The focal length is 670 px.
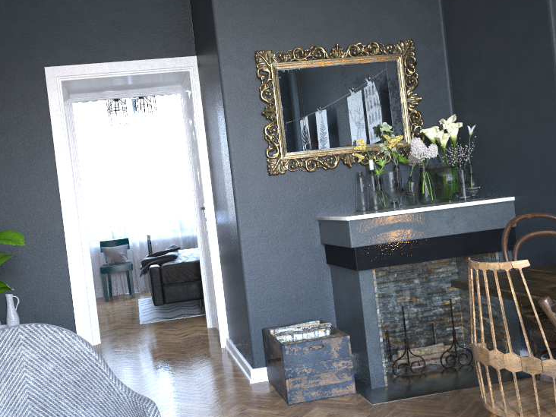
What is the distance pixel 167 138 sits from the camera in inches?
382

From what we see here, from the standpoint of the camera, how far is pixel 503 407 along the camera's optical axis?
214cm

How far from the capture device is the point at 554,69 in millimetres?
3398

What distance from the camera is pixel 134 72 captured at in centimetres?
511

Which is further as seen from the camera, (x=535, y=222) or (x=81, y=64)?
(x=81, y=64)

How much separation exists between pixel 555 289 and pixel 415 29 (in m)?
2.64

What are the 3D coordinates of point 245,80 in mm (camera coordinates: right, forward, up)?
(-200, 4164, 787)

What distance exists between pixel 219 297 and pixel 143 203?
16.8ft

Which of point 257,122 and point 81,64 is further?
point 81,64

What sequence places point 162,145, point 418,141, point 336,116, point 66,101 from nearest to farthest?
point 418,141 < point 336,116 < point 66,101 < point 162,145

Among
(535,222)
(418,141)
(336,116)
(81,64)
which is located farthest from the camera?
(81,64)

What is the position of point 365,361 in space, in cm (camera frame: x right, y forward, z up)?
(49, 378, -86)

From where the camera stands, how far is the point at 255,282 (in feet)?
13.7

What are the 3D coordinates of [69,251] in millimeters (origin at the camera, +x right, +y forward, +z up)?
(-1559, 4982, -318)

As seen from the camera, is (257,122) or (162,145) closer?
(257,122)

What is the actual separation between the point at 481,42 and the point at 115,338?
13.3 ft

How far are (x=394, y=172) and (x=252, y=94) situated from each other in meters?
0.99

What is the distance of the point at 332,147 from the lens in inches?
168

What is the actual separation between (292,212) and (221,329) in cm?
147

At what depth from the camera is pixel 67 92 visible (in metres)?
5.66

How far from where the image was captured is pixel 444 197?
4.16m

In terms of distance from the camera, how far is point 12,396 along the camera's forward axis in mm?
1985

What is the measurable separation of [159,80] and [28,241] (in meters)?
1.76
